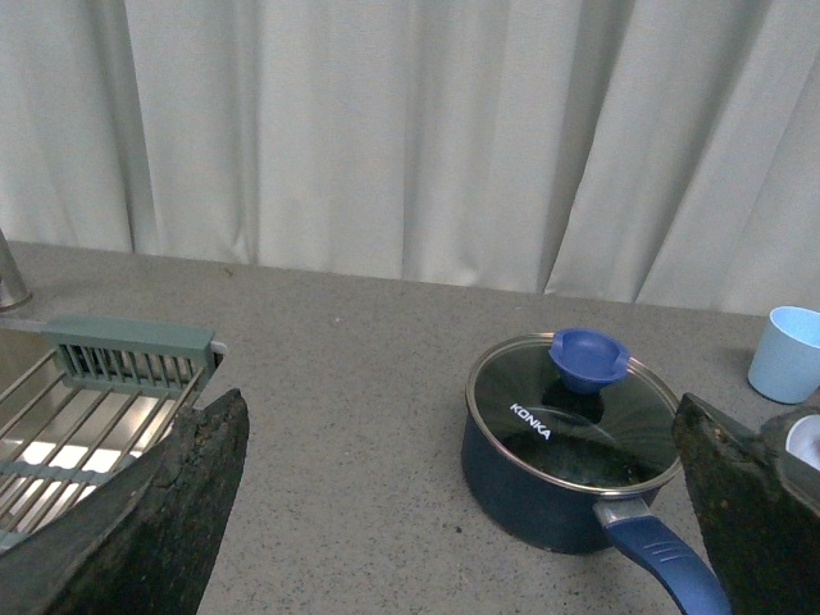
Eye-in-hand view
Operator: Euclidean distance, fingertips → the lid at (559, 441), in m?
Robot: 0.285 metres
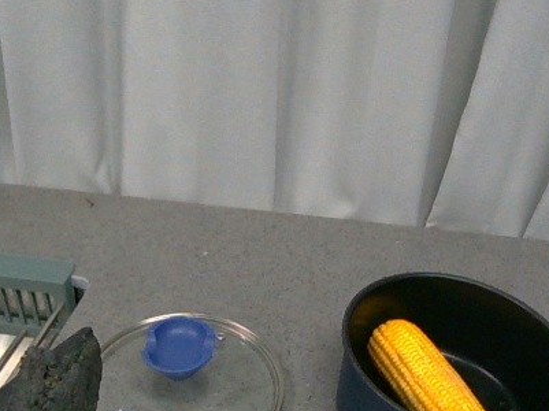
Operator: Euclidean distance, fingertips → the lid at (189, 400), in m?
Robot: 0.374 metres
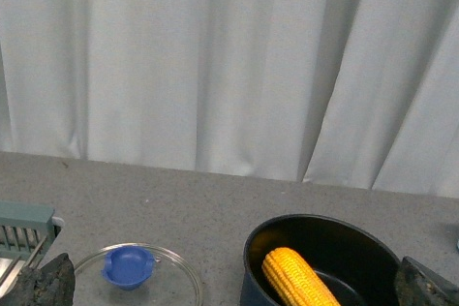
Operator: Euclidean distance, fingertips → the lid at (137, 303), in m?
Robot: 0.375 metres
